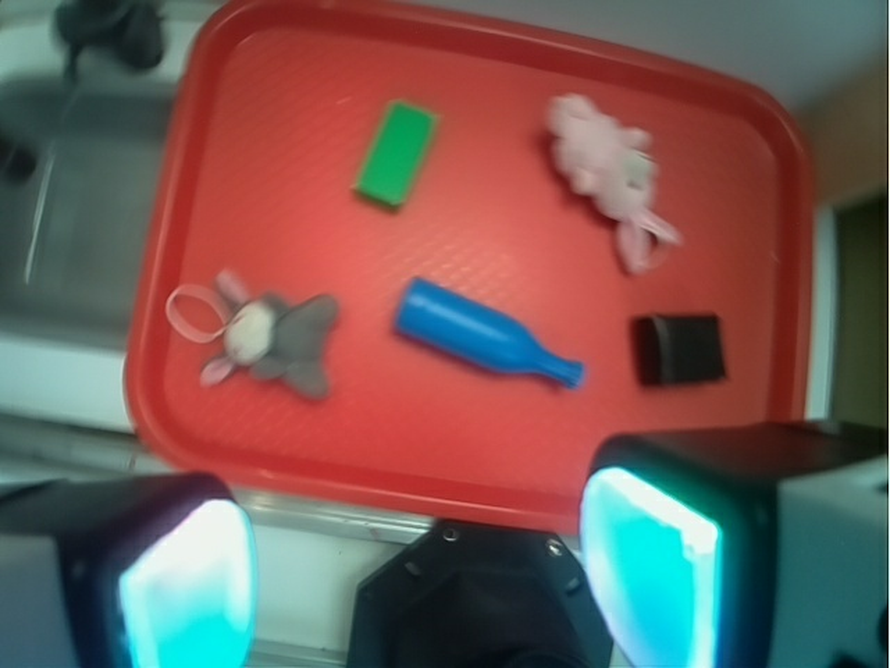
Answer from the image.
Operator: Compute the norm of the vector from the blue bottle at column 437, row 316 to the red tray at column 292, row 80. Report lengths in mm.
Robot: 171 millimeters
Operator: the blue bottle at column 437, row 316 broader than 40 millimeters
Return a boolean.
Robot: false
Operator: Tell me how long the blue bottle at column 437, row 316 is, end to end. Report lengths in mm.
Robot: 106 millimeters
